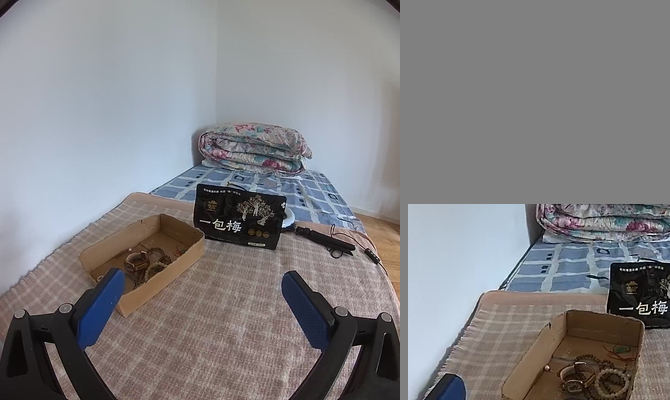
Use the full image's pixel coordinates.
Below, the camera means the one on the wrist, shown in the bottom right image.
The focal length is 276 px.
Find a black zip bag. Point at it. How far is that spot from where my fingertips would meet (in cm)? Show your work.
Where the fingertips would meet: at (575, 371), depth ≈ 13.1 cm
Black zip bag: at (660, 294), depth ≈ 58.4 cm
Ahead = object depth - fingertip depth = 58.4 - 13.1 = 45.3 cm
Right of the fingertips ≈ 18.5 cm
Down from the fingertips ≈ -4.6 cm
Total distance = √(ahead² + right² + down²) = √(45.3² + 18.5² + (-4.6)²) = 49.1 cm
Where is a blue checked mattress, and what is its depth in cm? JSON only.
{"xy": [574, 264], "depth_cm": 105.7}
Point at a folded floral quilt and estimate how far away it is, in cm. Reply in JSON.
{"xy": [606, 209], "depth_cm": 128.1}
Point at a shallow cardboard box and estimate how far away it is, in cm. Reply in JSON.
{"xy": [529, 375], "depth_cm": 44.2}
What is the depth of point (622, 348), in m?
0.54
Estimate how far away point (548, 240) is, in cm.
134.0
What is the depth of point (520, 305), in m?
0.72
